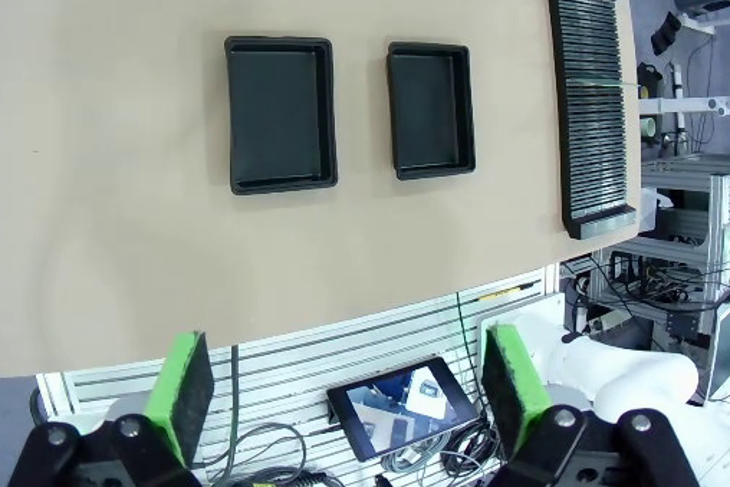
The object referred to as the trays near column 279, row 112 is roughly 0.191 m long.
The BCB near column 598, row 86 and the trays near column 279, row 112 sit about 0.611 m from each other.
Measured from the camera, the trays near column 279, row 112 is 0.652 m away.
